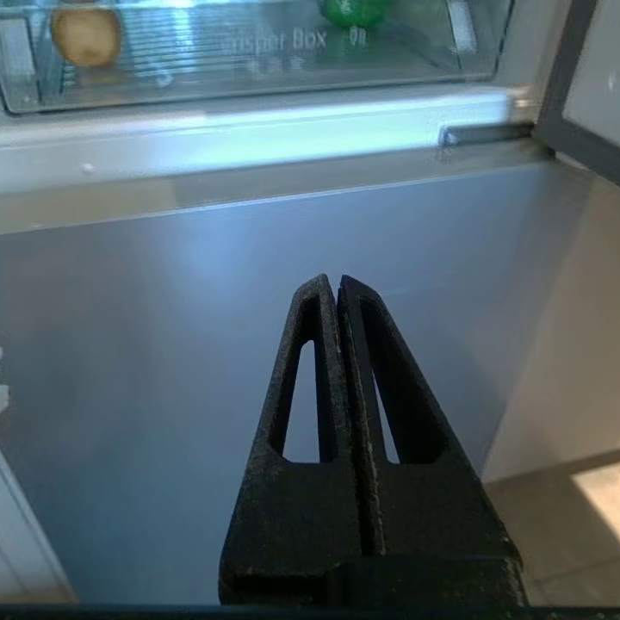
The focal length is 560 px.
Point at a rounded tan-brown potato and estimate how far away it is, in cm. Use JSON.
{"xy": [84, 27], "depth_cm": 49.5}
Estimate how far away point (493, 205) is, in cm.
52.2
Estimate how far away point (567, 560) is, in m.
1.01
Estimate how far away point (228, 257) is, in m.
0.48
